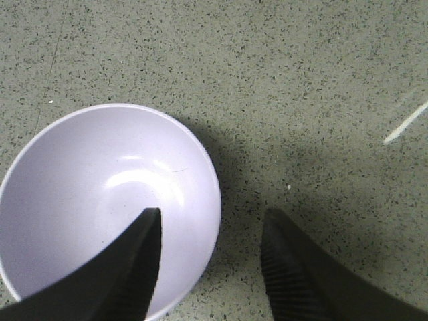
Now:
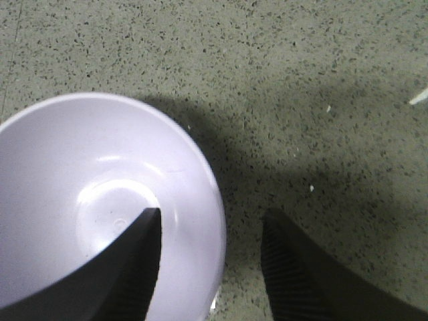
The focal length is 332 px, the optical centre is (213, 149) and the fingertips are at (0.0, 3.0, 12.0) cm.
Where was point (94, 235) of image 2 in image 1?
[110, 225]
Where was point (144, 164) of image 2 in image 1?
[155, 165]
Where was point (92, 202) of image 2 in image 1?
[110, 196]
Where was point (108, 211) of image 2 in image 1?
[122, 205]
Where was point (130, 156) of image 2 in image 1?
[144, 157]
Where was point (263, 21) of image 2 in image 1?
[250, 61]
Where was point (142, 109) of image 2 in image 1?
[159, 116]
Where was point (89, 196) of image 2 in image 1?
[108, 192]
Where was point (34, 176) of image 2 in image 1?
[64, 172]
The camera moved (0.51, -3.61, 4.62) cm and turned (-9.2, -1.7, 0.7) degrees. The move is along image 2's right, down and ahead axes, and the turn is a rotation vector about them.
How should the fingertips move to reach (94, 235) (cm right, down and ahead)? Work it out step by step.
In image 1: (110, 225)
Lens distortion: small
Without the rotation = (110, 225) rotated by (9.2, 1.7, -0.7) degrees = (124, 171)
Shift in y = 171 - 235 = -64 px
Pixels from centre = 171 - 149 = 22 px
Depth = (focal length · move down - pixels from centre · move ahead) / shift = (332 · (-3.61) - 22 · 4.62) / (-64) = (-1198.52 - 101.64) / (-64) = -1300.16 / (-64) = 20.3 cm
Right of the camera = (x - centre x) · depth / focal length = (94 - 213) · 20.3 / 332 = -7.3 cm
Down from the camera = (y - centre y) · depth / focal length = (235 - 149) · 20.3 / 332 = 5.3 cm
From the fingertips = (right, down, depth) - fingertips = (-7.3, 5.3, 20.3) - (0.0, 3.0, 12.0) = (-7.3, 2.3, 8.3) cm
Between the fingers? no
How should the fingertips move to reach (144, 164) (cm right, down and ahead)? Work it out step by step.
In image 1: (155, 165)
Lens distortion: small
Without the rotation = (155, 165) rotated by (9.2, 1.7, -0.7) degrees = (165, 112)
Shift in y = 112 - 164 = -52 px
Pixels from centre = 112 - 149 = -37 px
Depth = (focal length · move down - pixels from centre · move ahead) / shift = (332 · (-3.61) - (-37) · 4.62) / (-52) = (-1198.52 - (-170.94)) / (-52) = -1027.58 / (-52) = 19.8 cm
Right of the camera = (x - centre x) · depth / focal length = (144 - 213) · 19.8 / 332 = -4.1 cm
Down from the camera = (y - centre y) · depth / focal length = (164 - 149) · 19.8 / 332 = 0.9 cm
From the fingertips = (right, down, depth) - fingertips = (-4.1, 0.9, 19.8) - (0.0, 3.0, 12.0) = (-4.1, -2.1, 7.8) cm
Between the fingers? no
